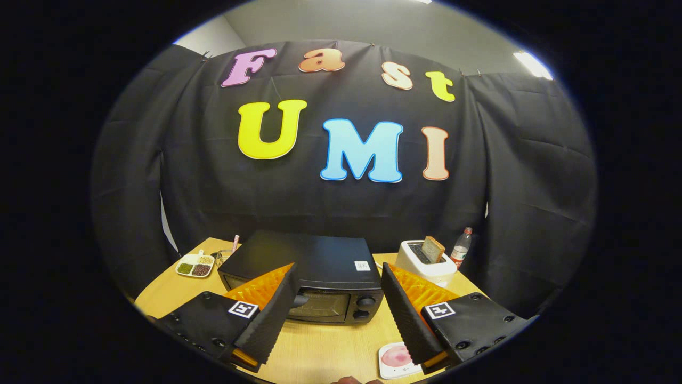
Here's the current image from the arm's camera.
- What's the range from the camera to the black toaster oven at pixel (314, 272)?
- 11.6 in
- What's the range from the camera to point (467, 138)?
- 29.7 in
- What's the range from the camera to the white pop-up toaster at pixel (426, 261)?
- 16.1 in
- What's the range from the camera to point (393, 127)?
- 28.0 in
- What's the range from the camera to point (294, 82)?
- 24.1 in
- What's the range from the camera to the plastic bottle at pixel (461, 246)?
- 20.5 in
